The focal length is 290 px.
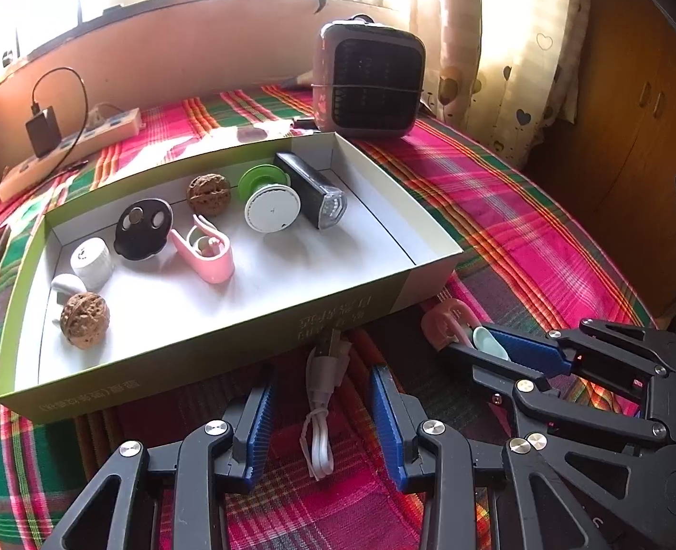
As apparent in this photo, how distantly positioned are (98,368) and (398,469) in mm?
103

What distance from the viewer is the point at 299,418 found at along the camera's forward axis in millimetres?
112

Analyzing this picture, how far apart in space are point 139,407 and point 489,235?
257 millimetres

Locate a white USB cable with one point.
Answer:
(319,445)

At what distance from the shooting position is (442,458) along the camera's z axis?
0.06 metres

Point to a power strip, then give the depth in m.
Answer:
[101,137], 0.259 m

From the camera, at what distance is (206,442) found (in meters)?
0.07

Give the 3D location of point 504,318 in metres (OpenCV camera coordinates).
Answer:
(0.104, 0.025, 0.161)

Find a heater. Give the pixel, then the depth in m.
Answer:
(367,86), 0.245 m

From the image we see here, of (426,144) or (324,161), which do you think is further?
(426,144)

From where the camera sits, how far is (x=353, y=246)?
180 millimetres

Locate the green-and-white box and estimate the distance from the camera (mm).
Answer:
[229, 349], 103 mm

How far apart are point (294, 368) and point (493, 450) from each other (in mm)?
89

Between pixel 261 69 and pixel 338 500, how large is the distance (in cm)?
60.2

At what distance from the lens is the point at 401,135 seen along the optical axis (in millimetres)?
301

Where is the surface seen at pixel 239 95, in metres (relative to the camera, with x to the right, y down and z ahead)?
(-0.160, -0.304, 0.409)

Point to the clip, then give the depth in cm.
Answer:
(444, 321), 13.2 cm

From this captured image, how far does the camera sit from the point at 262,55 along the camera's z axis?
0.42 metres

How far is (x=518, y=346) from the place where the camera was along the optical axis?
118mm

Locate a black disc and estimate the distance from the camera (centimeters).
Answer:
(143, 230), 14.8 centimeters

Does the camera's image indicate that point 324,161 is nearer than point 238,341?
No

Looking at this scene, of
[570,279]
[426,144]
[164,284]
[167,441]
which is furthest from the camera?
[426,144]

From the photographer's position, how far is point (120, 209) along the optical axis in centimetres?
16.7
